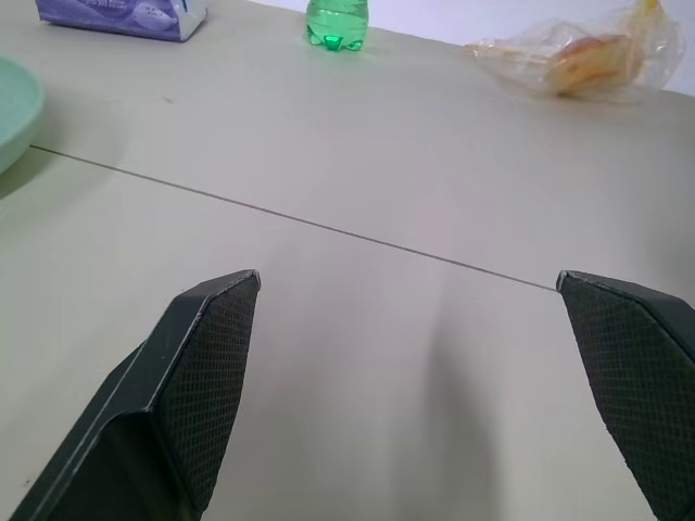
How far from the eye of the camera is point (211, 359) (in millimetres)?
72

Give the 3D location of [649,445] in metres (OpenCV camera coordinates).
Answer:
(0.051, 0.031, 0.070)

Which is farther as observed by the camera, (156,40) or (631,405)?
(156,40)

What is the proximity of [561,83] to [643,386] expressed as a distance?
1.448 ft

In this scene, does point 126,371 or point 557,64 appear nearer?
point 126,371

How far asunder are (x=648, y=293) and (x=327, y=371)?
0.317 ft

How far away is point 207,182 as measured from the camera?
0.226 metres

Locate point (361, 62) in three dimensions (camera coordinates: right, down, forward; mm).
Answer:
(19, -204, 443)

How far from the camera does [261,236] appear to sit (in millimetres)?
200

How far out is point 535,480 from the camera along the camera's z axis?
128 mm

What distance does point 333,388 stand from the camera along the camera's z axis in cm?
14.1

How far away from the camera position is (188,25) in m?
0.397

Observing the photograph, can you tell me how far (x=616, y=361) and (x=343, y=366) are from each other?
0.088 m

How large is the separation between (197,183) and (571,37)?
450 mm

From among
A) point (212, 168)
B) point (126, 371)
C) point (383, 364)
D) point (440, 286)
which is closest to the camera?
point (126, 371)

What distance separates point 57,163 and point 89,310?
0.111 metres

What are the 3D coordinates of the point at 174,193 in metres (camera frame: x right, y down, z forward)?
(-0.084, -0.033, 0.215)

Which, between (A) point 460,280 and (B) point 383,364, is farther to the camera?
(A) point 460,280

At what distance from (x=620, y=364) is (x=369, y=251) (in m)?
0.134

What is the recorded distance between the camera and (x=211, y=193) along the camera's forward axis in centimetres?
22.0

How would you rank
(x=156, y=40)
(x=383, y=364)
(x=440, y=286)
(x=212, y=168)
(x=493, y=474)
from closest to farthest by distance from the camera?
(x=493, y=474), (x=383, y=364), (x=440, y=286), (x=212, y=168), (x=156, y=40)

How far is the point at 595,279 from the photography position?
3.53 inches

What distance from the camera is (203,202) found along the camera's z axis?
21.3 centimetres
